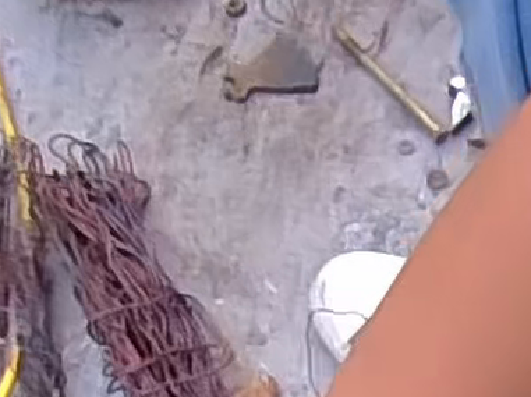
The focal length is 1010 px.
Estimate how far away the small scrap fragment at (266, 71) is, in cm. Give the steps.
Opposite edges: (222, 79), (321, 67)
Physical span ≈ 8.0 cm
Span in the image = √((321 - 222)² + (79 - 67)²) = 100 px
Distance from the camera = focal length × physical span / span in the image = 1010 × 8.0 / 100 = 80.8 cm
